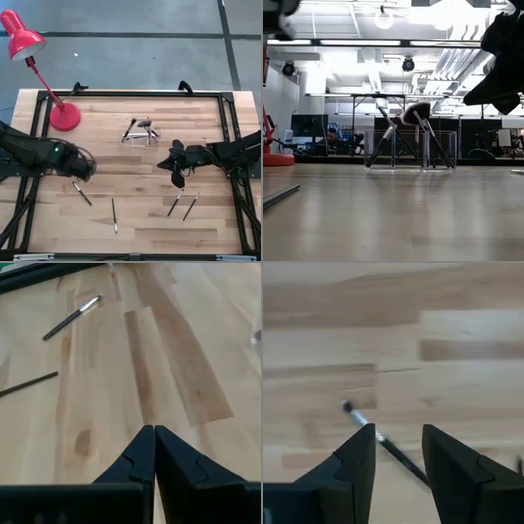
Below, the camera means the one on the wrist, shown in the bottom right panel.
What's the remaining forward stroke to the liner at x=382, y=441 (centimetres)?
11.4
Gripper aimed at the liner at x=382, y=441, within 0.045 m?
nope
